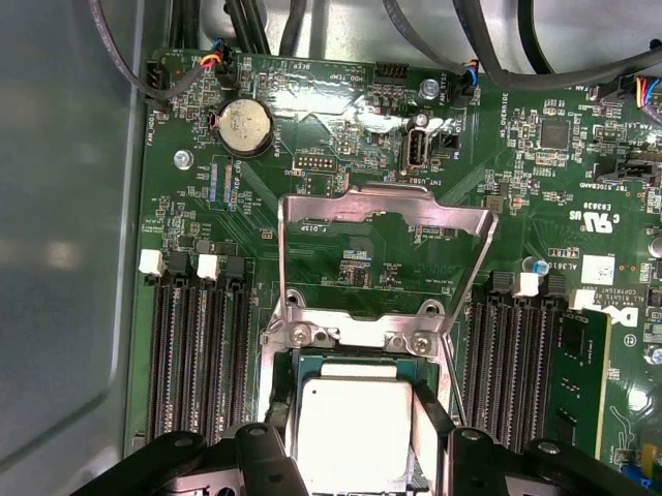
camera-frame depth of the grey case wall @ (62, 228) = 4.7 in
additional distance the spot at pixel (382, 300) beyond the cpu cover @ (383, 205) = 2.1 in
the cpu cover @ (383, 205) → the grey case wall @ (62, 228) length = 3.6 in
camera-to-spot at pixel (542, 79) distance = 6.0 in
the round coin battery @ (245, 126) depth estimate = 6.1 in
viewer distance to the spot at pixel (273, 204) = 6.3 in
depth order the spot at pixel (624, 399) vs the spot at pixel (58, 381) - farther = the spot at pixel (624, 399)
